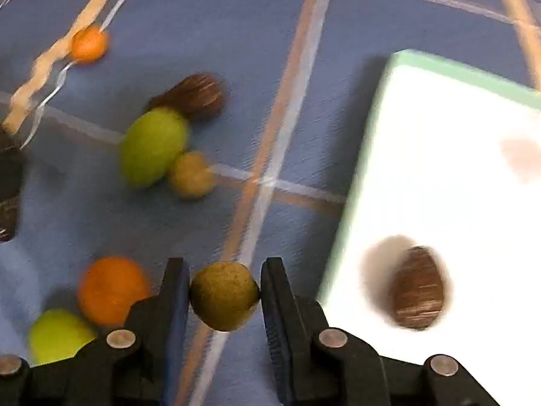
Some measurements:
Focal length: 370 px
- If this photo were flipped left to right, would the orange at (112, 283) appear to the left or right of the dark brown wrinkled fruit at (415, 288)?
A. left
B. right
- B. right
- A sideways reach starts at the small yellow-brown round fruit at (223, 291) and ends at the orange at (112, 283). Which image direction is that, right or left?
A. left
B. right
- A. left
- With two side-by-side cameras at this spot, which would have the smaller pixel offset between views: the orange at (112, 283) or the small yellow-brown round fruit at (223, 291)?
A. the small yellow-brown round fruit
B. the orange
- B. the orange
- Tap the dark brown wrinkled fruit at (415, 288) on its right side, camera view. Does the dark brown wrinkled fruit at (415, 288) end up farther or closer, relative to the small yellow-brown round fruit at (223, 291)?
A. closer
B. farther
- A. closer
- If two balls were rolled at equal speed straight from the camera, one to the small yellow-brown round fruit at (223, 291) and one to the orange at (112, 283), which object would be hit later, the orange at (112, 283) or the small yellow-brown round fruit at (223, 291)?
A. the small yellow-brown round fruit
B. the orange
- B. the orange
